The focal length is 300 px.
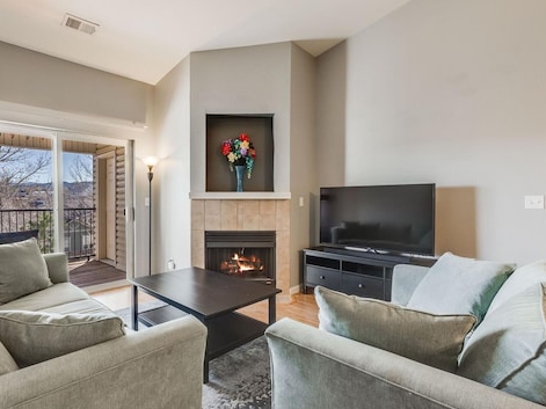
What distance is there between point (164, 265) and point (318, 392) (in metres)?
3.34

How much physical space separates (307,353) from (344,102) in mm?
3434

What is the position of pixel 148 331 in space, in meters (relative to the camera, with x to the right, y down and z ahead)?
(-0.47, 0.47, 1.09)

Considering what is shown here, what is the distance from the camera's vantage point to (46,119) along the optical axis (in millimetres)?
3105

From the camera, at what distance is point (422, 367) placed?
0.96m

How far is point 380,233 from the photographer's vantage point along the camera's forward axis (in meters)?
3.33

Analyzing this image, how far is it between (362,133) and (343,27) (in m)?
1.24

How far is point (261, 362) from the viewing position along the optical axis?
7.08ft

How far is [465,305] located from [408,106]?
242 cm

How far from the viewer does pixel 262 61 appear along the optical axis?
3.63 m

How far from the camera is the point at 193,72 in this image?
3.49m

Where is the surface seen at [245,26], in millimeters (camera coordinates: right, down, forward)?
(-308, -1870, 3125)

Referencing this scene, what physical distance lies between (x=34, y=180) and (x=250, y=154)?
8.37 feet

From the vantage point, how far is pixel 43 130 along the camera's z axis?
3.18 m

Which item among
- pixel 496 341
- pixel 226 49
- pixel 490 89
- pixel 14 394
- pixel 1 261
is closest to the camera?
pixel 14 394

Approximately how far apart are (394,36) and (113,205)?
409cm

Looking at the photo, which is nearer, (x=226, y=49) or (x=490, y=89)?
(x=490, y=89)

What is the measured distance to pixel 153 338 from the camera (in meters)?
1.06

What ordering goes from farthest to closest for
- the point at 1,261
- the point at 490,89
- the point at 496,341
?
1. the point at 490,89
2. the point at 1,261
3. the point at 496,341

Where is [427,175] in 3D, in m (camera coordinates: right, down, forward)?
(1.53, -0.30, 3.30)

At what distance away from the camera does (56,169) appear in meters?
3.30

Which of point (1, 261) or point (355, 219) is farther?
point (355, 219)

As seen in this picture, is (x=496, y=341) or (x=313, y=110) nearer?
(x=496, y=341)
